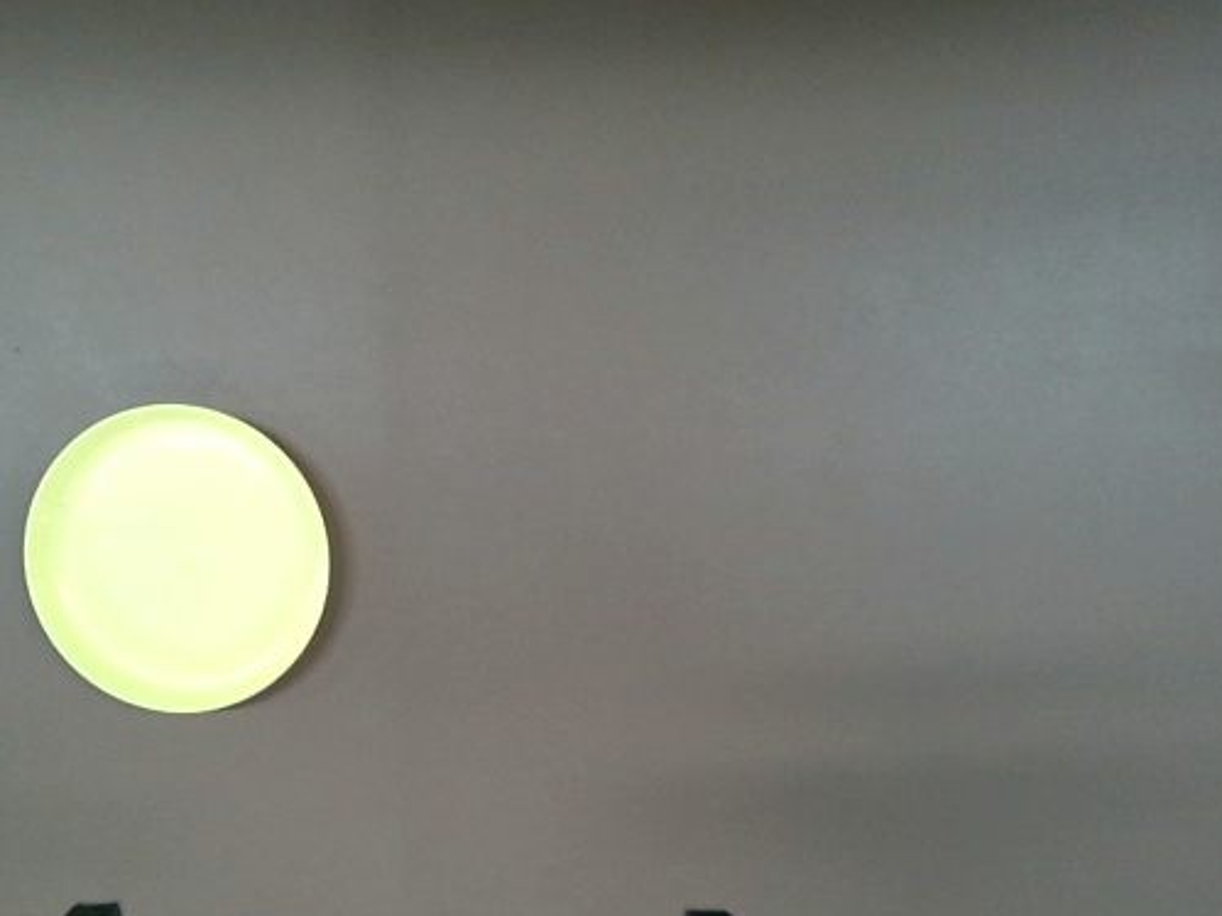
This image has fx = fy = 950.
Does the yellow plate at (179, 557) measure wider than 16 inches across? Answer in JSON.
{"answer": false}
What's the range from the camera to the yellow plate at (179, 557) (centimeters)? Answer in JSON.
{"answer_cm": 57.6}
